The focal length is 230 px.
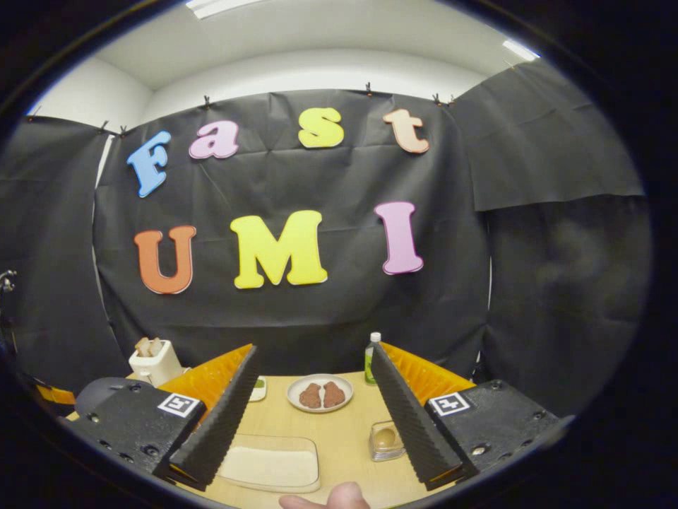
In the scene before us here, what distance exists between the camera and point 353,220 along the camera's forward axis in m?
0.871

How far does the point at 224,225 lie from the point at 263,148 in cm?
40.2

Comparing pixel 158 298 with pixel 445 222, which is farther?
pixel 445 222

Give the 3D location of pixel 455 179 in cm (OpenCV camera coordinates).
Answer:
(55.4, -39.2, 91.1)

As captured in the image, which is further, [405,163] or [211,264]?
[405,163]

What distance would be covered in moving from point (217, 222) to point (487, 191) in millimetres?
1183

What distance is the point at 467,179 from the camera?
0.916 m

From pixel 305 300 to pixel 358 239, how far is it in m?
0.331

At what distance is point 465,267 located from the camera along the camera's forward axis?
887mm

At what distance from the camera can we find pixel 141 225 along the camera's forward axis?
658 millimetres

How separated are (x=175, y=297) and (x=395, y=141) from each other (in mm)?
1224

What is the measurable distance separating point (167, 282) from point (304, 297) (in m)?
0.567

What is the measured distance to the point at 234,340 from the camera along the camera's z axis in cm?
76.2

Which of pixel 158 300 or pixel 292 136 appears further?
pixel 292 136

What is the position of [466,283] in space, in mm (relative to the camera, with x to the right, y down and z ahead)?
(570, 138, 885)

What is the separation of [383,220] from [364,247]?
0.146 metres

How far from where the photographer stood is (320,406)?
501 mm

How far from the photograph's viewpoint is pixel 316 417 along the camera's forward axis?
45.9cm

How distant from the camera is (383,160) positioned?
889mm

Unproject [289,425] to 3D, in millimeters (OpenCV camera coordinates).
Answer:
(-112, 507, 420)

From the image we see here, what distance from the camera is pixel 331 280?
84.2cm
